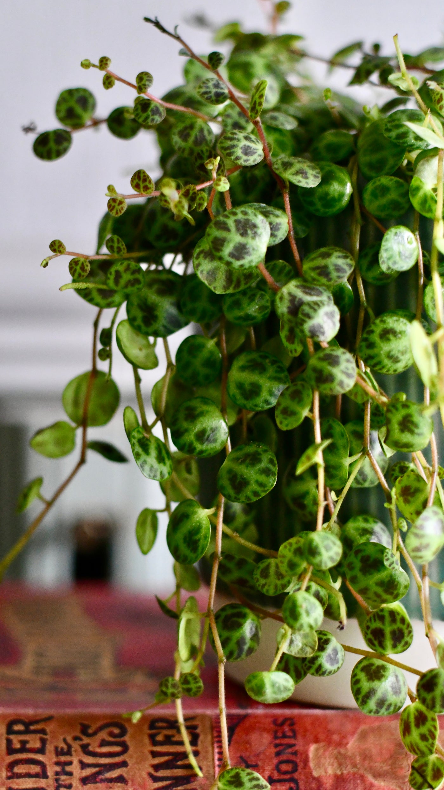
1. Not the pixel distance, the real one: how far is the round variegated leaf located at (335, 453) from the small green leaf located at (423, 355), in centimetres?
4
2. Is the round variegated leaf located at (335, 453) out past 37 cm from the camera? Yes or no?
no
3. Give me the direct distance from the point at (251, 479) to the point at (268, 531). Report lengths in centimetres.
4
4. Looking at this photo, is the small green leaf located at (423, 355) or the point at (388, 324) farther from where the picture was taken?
point at (388, 324)
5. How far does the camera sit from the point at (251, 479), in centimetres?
16
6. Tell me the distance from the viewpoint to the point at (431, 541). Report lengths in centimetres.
14
